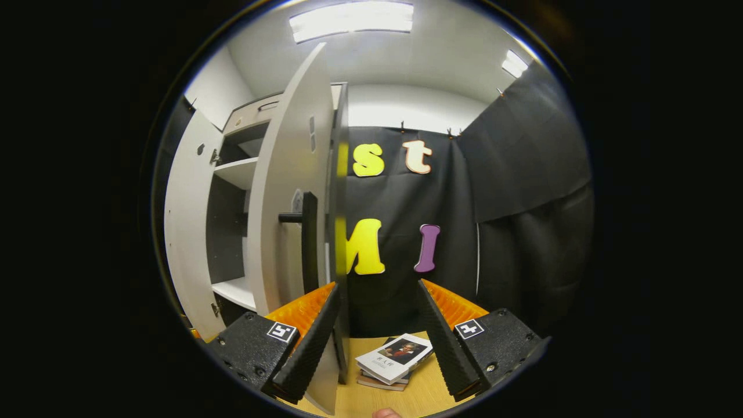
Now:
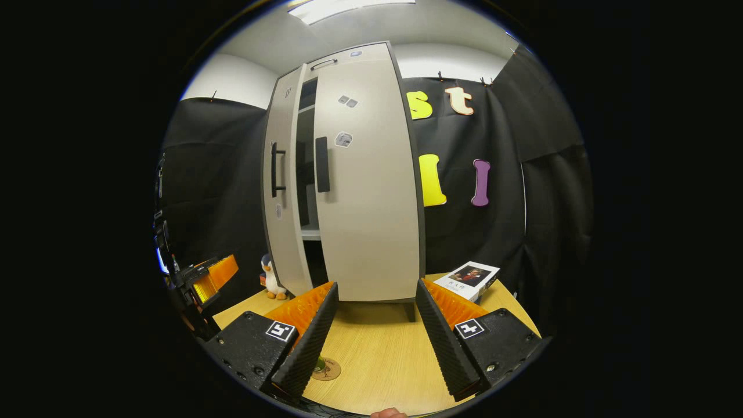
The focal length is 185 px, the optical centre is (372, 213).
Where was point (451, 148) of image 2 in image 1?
[397, 212]
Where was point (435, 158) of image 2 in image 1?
[377, 223]
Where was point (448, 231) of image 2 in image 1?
[385, 299]
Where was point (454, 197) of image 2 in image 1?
[393, 265]
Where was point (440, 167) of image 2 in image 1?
[381, 233]
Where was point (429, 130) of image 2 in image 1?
[375, 190]
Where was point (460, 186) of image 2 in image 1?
[401, 254]
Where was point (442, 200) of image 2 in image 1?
[380, 269]
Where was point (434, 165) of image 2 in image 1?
[375, 231]
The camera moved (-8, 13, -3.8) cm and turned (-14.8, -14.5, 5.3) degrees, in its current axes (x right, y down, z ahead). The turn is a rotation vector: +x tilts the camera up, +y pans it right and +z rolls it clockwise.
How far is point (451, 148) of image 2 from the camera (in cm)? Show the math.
In image 1: (397, 212)
Lens distortion: too large to triangulate
Depth ≈ 82.0 cm
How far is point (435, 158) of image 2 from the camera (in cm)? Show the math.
In image 1: (377, 223)
Lens distortion: too large to triangulate
Depth ≈ 82.8 cm
